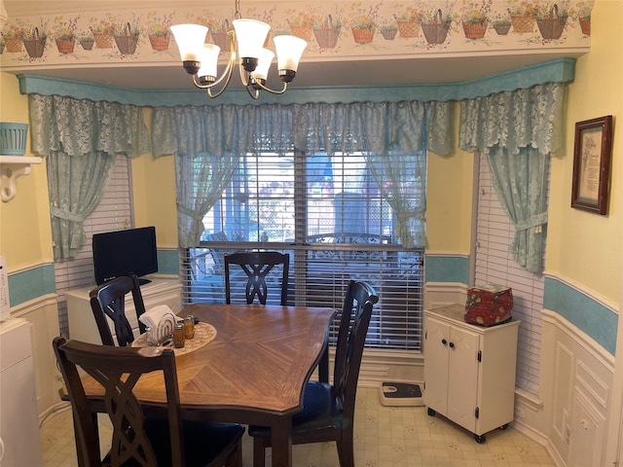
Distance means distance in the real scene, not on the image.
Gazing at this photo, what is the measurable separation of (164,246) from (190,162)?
0.71 m

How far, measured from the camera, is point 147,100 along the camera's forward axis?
3553mm

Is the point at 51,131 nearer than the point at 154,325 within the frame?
No

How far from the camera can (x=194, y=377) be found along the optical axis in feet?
6.30

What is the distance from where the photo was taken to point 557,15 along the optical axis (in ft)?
8.06

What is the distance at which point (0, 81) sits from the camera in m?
2.82

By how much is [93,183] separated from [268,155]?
1.28 metres

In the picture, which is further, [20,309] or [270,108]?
[270,108]

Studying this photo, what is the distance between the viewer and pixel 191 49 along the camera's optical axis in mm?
1748

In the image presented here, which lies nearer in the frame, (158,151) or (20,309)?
(20,309)

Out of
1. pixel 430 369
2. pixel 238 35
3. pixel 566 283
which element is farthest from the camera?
pixel 430 369

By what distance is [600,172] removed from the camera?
2279 mm

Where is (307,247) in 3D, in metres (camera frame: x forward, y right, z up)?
(3.68, -0.03, -0.11)

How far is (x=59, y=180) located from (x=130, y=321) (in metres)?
1.09

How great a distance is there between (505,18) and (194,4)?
1723 mm

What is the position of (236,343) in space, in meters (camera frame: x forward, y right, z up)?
(2.30, -0.37, -0.54)

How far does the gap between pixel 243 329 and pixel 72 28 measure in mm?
2047

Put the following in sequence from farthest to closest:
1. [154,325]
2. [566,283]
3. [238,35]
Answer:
[566,283] > [154,325] > [238,35]

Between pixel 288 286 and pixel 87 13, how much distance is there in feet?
7.60

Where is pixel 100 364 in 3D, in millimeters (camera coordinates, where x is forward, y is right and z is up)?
(1567, -701, -436)

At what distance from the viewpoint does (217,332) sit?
8.07 ft

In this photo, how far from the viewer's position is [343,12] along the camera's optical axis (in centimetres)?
265

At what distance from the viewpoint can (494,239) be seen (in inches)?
129
